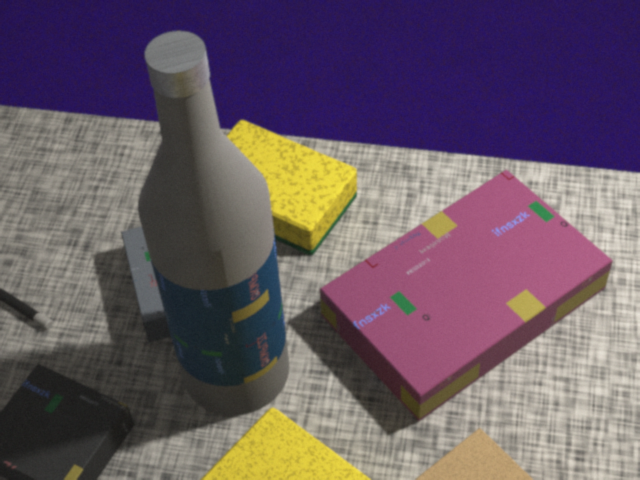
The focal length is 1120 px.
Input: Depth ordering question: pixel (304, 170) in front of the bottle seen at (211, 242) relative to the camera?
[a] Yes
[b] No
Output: b
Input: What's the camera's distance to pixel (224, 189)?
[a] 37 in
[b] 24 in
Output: b
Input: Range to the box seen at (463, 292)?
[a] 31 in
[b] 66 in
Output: a
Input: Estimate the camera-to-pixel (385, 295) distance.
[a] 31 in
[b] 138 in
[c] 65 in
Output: a
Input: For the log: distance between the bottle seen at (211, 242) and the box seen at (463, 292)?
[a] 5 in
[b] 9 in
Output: b
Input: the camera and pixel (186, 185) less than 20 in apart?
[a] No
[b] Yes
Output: a
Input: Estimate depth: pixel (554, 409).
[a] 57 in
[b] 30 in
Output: b
